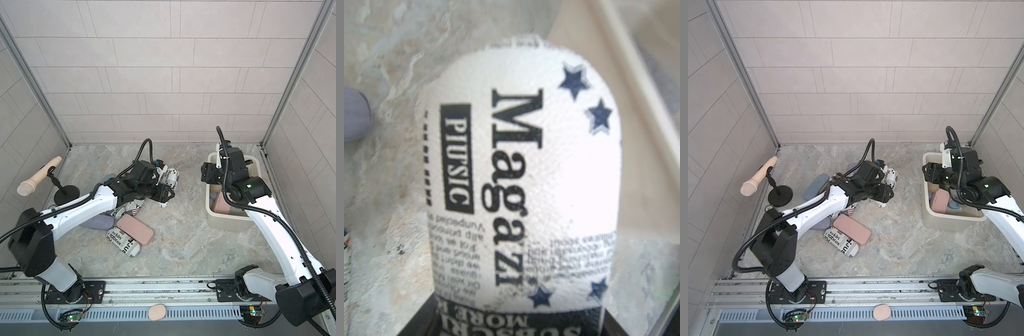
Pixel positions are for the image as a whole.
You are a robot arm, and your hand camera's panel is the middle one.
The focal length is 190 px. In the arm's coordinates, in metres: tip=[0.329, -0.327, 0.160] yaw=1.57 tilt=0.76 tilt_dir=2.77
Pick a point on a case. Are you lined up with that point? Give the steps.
Case: at (521, 174)
Where the gripper would land if lowered straight down: (473, 246)
Error right in the picture ≈ -0.012 m, ignoring height (the point only appears right of the landing spot because of the viewpoint)
Error up in the picture ≈ 0.042 m
Picture right, in the arm's axes = (cos(yaw), sin(yaw)) = (cos(1.57), sin(1.57)) = (0.001, 1.000)
Picture up, in the arm's axes = (-sin(yaw), cos(yaw)) = (-1.000, 0.001)
Move = error right × picture right + error up × picture up = -0.012 × (0.001, 1.000) + 0.042 × (-1.000, 0.001) = (-0.042, -0.012) m
Goal = tip + move = (0.329, -0.327) + (-0.042, -0.012) = (0.287, -0.339) m
Length of the move = √((-0.042)² + (-0.012)²) = 0.044 m
Lined up (within 0.02 m)? 0.044 ≥ 0.02, so no
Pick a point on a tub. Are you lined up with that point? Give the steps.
Tub: at (657, 150)
Where the gripper would land if lowered straight down: (473, 246)
Error right in the picture ≈ 0.140 m
Error up in the picture ≈ 0.085 m
Picture right, in the arm's axes = (cos(yaw), sin(yaw)) = (cos(1.57), sin(1.57)) = (0.001, 1.000)
Picture up, in the arm's axes = (-sin(yaw), cos(yaw)) = (-1.000, 0.001)
Move = error right × picture right + error up × picture up = 0.140 × (0.001, 1.000) + 0.085 × (-1.000, 0.001) = (-0.085, 0.140) m
Goal = tip + move = (0.329, -0.327) + (-0.085, 0.140) = (0.244, -0.187) m
Length of the move = √((-0.085)² + 0.140²) = 0.164 m
Lined up (within 0.02 m)? 0.164 ≥ 0.02, so no
